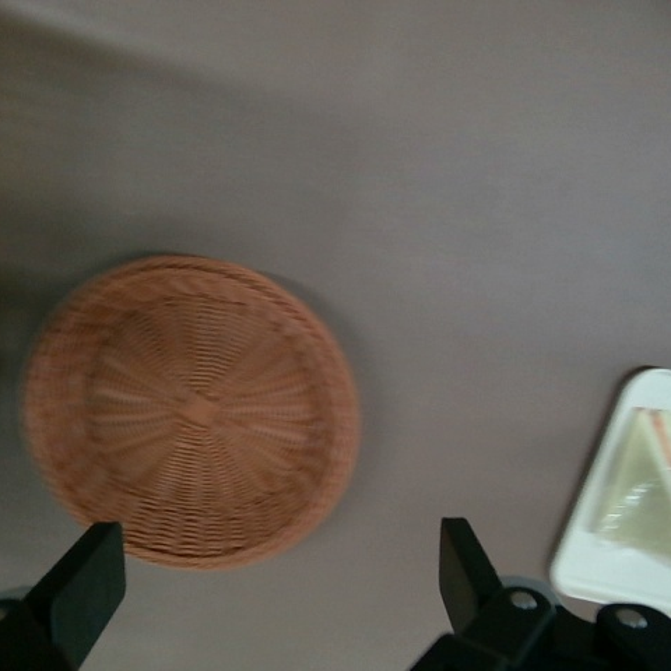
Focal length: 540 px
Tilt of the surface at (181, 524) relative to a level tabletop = 44°
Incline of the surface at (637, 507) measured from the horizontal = 0°
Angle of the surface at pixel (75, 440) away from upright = 30°
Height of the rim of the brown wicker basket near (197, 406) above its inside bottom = 5 cm
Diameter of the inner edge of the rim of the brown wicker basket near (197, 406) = 28 cm
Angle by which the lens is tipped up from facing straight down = 12°
